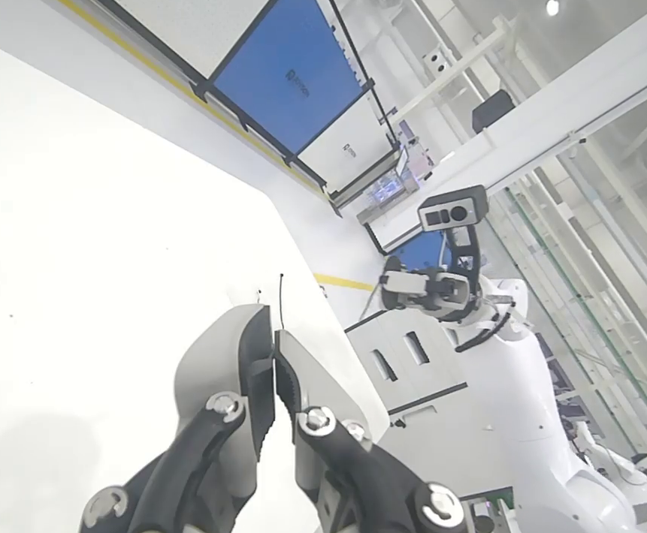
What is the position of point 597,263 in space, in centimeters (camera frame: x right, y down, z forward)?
(306.2, -0.7, 442.5)

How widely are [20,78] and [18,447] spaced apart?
1.230 feet

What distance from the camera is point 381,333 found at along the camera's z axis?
171.6 cm

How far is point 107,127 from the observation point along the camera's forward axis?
16.74 inches

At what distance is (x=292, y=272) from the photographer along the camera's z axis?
0.717 meters

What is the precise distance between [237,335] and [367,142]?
393.8 cm

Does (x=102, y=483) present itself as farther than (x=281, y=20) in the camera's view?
No

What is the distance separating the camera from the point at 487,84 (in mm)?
4444

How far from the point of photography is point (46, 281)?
24.0 centimetres

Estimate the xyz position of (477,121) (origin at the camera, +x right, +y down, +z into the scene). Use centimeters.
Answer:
(140.7, -132.4, 376.4)

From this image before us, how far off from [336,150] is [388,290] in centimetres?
355.2

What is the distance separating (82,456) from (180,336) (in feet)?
0.514

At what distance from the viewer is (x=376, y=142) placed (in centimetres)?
389.4

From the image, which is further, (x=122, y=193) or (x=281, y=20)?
(x=281, y=20)

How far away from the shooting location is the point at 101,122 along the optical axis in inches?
16.53

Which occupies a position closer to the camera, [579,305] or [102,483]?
[102,483]

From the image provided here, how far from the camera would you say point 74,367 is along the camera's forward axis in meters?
0.220
